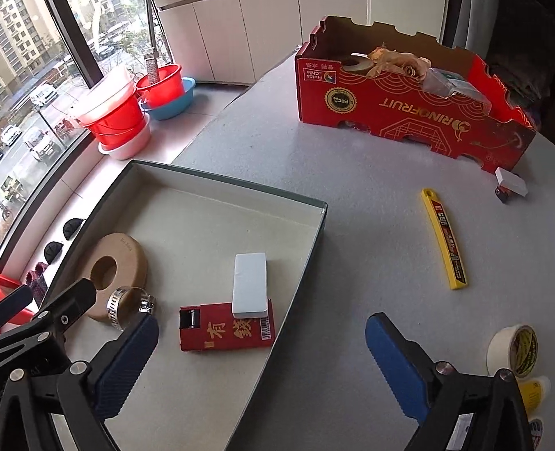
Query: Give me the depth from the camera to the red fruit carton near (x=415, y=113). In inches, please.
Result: 8.8 inches.
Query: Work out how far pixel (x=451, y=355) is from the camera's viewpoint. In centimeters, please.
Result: 14.6 centimeters.
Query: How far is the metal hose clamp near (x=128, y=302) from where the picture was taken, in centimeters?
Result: 16.9 centimeters.
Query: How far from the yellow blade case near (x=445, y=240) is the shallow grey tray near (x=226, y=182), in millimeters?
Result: 197 millimeters.
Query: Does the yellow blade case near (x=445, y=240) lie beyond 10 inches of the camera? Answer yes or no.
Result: No.
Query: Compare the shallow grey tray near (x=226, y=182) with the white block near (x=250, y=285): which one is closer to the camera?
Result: The white block.
